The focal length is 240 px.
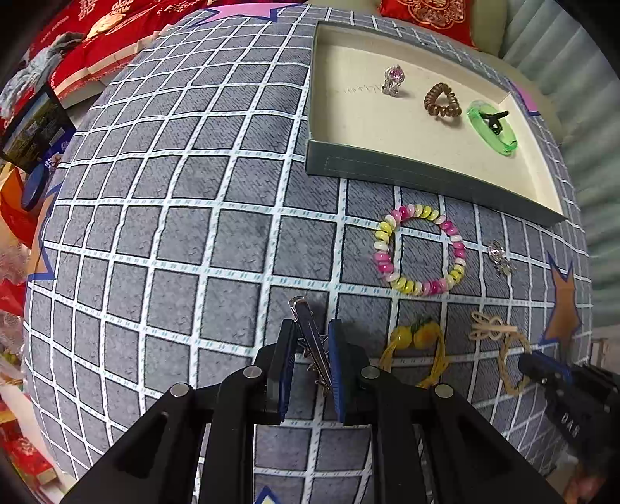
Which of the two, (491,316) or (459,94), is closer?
(491,316)

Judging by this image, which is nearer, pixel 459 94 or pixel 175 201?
pixel 175 201

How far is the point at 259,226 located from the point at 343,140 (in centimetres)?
8.9

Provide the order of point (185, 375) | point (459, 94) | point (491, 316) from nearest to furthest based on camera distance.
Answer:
point (185, 375)
point (491, 316)
point (459, 94)

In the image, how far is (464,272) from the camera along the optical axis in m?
0.147

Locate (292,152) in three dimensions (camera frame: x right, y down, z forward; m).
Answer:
(-0.014, -0.080, 0.155)

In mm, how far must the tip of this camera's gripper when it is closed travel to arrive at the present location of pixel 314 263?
37

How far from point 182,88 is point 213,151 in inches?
4.26

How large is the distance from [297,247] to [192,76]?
0.219 metres

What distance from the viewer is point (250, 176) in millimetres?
148

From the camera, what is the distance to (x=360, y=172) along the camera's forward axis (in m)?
0.145

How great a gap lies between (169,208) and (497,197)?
24.9 centimetres

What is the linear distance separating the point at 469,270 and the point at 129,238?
24.9cm

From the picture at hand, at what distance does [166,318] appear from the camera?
126 mm

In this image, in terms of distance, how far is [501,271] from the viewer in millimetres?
157

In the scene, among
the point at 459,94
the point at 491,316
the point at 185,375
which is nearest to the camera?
the point at 185,375

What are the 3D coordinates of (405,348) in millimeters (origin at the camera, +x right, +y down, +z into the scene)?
(59, 53, 137)

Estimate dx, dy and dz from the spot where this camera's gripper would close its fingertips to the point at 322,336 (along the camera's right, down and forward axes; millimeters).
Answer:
(6, 6, 1)

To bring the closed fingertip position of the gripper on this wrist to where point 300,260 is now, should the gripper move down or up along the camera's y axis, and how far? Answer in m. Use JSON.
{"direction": "up", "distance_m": 0.037}

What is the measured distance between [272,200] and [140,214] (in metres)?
0.098

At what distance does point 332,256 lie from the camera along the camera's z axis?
5.64 inches

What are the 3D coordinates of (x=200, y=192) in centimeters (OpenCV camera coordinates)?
(-7.5, -4.8, 14.2)

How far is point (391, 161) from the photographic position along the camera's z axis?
0.422ft

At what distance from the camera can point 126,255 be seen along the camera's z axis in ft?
0.423

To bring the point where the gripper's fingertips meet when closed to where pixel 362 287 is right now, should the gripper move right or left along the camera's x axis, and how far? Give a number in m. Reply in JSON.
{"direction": "right", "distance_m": 0.030}

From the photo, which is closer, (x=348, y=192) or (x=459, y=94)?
(x=348, y=192)

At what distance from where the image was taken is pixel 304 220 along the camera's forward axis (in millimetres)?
146
